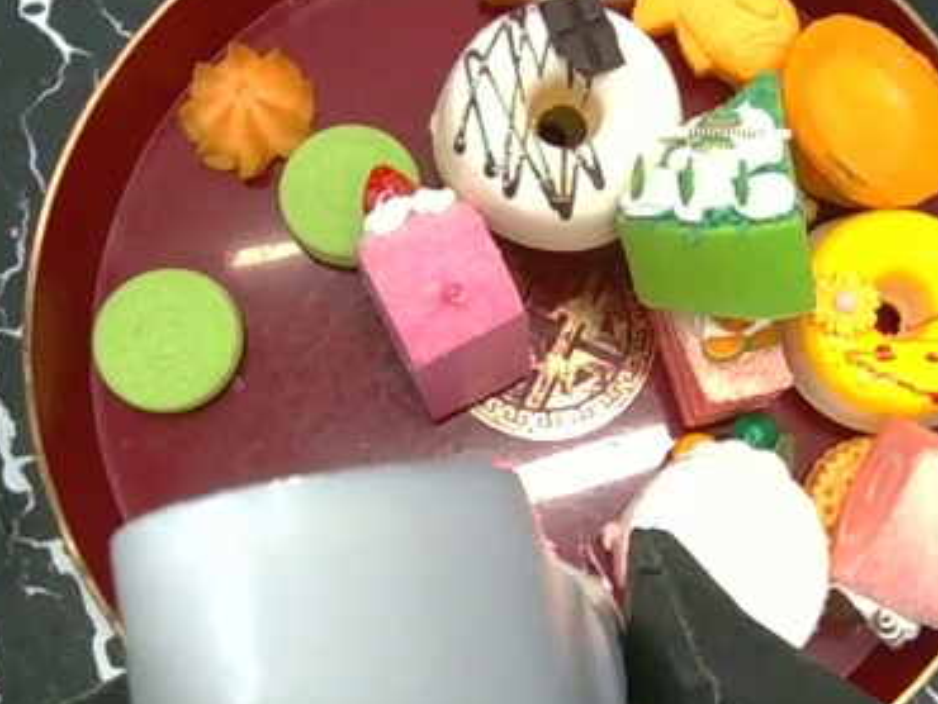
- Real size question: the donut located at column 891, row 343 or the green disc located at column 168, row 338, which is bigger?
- The donut.
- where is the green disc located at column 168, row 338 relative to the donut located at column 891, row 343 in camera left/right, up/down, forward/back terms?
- Left: 21.3 cm / up: 0.3 cm / forward: 1.3 cm.
